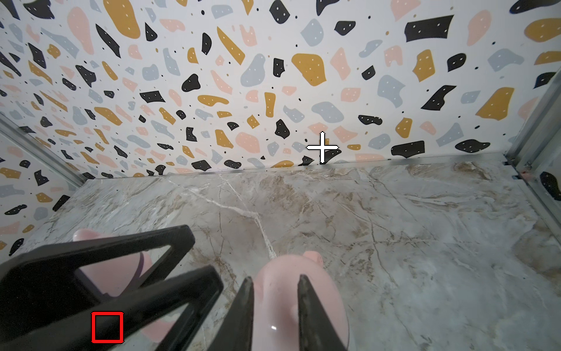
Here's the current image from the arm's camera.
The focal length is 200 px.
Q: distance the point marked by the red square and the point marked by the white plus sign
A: Approximately 41.2 centimetres.
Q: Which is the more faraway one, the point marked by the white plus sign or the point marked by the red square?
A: The point marked by the white plus sign.
